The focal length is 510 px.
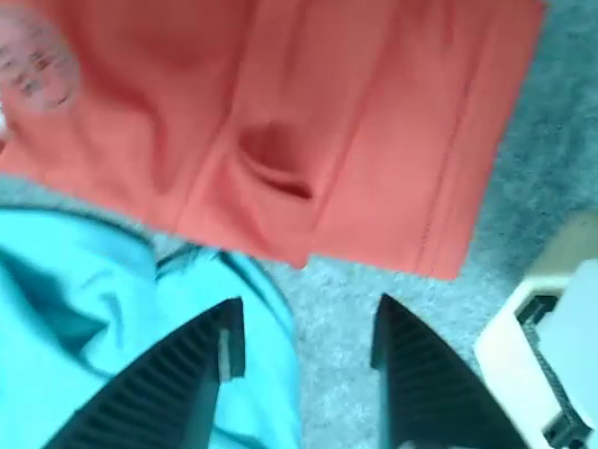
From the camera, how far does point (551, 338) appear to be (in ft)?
0.601

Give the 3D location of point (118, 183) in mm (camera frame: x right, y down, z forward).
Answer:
(-68, -15, 189)

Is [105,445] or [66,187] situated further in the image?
[66,187]

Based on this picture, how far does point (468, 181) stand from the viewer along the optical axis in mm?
201

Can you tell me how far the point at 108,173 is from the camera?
0.186 m

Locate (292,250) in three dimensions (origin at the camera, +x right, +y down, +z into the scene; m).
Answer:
(-0.002, 0.010, 0.199)

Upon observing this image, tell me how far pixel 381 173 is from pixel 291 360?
0.295 ft

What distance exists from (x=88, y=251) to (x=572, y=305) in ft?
0.592

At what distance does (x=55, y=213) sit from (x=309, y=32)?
0.125 meters

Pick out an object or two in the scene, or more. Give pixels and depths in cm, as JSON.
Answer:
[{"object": "teal shirt", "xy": [29, 303], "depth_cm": 21.1}]

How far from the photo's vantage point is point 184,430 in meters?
0.087

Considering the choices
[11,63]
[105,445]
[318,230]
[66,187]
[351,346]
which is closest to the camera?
[105,445]

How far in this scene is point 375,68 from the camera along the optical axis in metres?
0.186

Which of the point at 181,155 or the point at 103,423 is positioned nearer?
the point at 103,423

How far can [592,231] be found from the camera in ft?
0.683

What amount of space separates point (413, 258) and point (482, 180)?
40mm

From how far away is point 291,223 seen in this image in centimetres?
19.4

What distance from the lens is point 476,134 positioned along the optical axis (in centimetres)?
19.4
